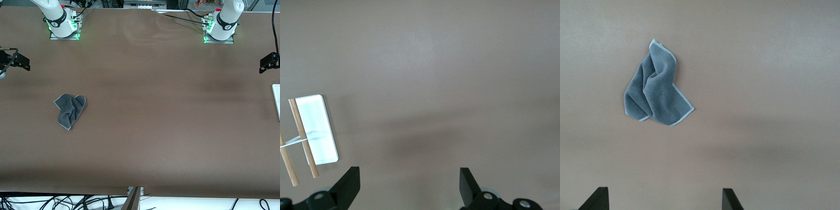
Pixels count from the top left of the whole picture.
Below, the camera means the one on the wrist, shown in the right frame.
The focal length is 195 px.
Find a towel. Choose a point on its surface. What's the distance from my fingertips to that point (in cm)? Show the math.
Where the fingertips would meet: at (667, 192), depth ≈ 16.4 cm
Towel: at (656, 93), depth ≈ 48.9 cm
Forward = object depth - fingertip depth = 48.9 - 16.4 = 32.5 cm
Right of the fingertips ≈ -4.8 cm
Down from the fingertips ≈ -12.9 cm
Straight-line distance = √(forward² + right² + down²) = √(32.5² + (-4.8)² + (-12.9)²) = 35.3 cm
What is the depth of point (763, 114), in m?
0.54
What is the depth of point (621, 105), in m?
0.54
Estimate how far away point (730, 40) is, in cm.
48.9
